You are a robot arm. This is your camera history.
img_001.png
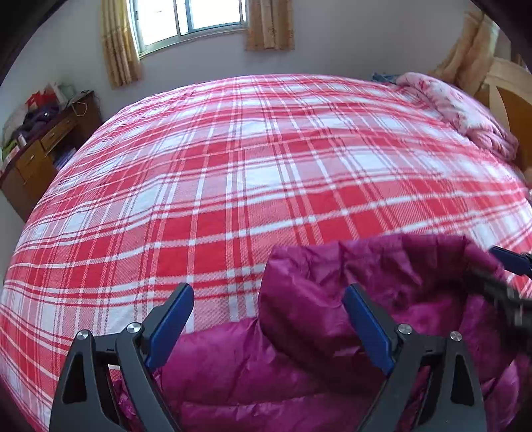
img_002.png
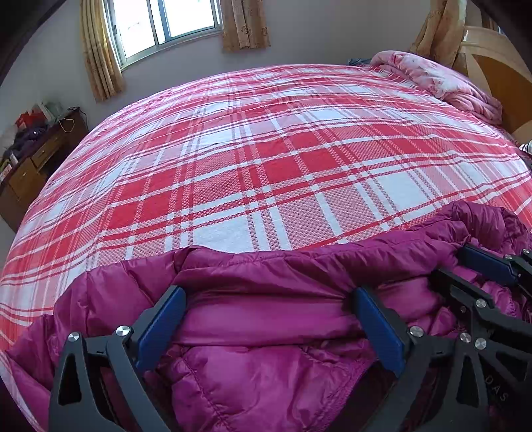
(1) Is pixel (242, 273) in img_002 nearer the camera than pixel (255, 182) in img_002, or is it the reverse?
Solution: pixel (242, 273) in img_002
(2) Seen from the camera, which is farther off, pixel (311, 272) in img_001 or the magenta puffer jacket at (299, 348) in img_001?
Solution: pixel (311, 272) in img_001
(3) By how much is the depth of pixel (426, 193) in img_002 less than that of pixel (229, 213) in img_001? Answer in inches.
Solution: 2.7
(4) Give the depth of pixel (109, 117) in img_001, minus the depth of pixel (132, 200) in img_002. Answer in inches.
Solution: 43.3
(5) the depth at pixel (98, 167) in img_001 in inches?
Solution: 12.8
